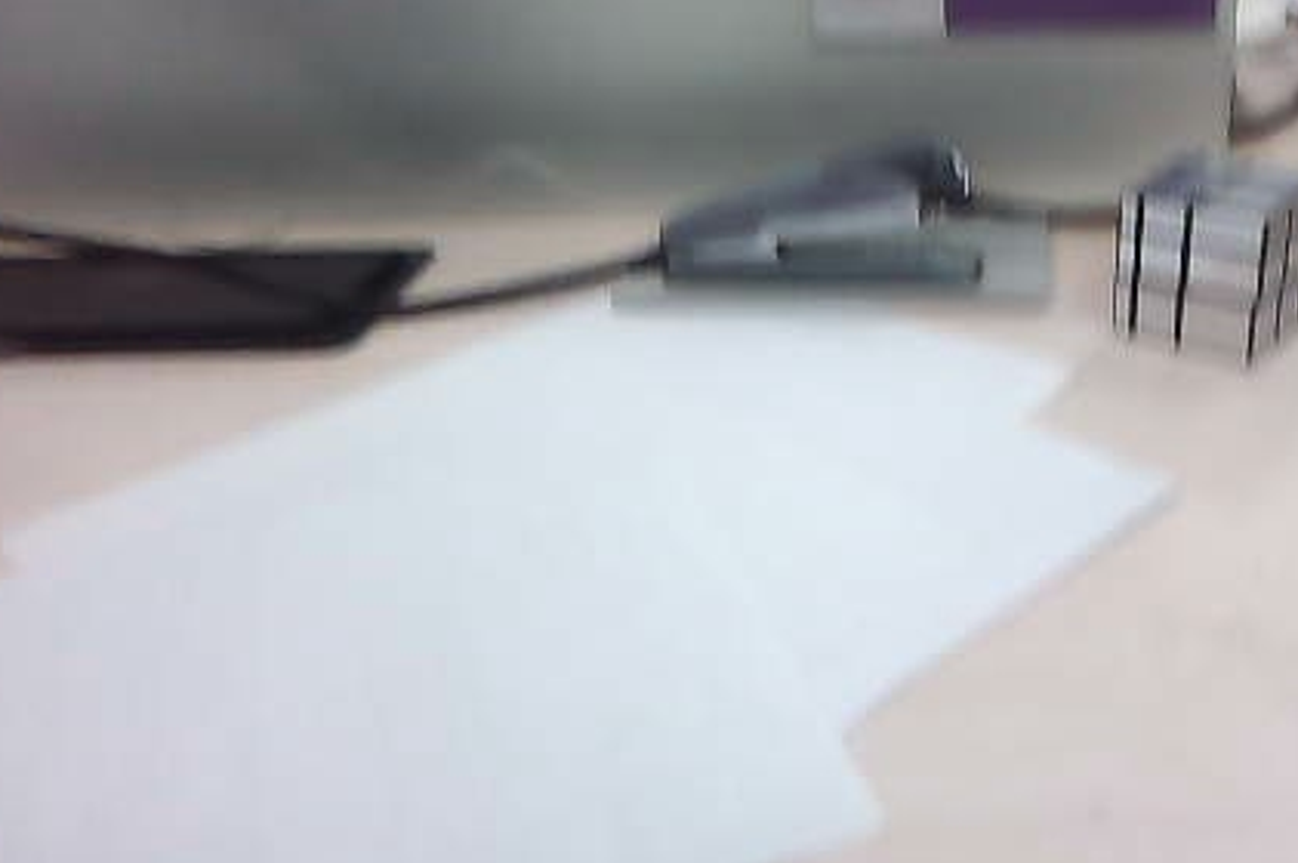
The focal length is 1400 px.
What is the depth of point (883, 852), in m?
0.308
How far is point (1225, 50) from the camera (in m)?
0.621
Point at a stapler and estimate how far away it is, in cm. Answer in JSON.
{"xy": [874, 220], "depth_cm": 57.5}
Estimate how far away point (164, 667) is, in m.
0.381
